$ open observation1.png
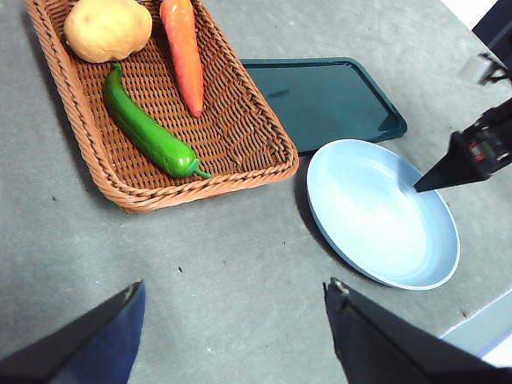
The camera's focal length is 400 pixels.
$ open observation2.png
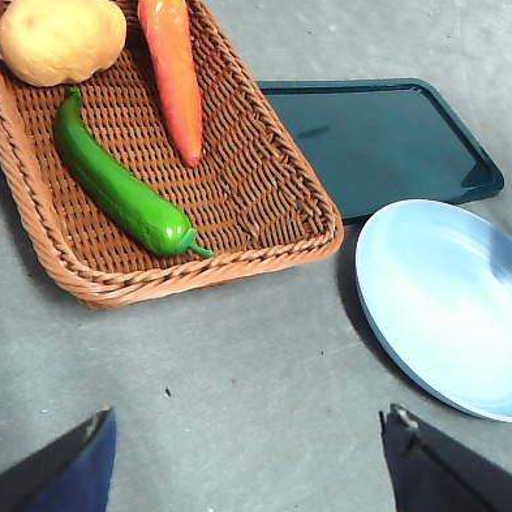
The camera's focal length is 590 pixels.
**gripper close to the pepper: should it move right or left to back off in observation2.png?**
Right

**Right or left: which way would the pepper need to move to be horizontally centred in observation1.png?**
Right

